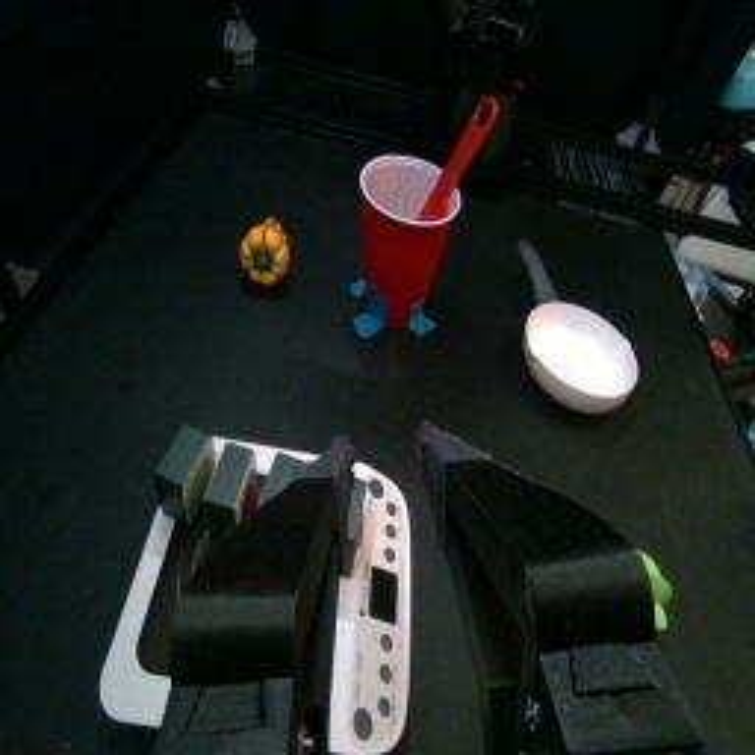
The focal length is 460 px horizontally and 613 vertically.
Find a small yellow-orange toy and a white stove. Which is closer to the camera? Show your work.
Small yellow-orange toy: at (266, 255), depth ≈ 49.6 cm
White stove: at (387, 638), depth ≈ 30.0 cm
Compare the depths: 30.0 < 49.6
Closer to the camera: white stove
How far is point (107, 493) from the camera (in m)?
0.360
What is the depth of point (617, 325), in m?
0.575
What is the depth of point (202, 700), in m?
0.069
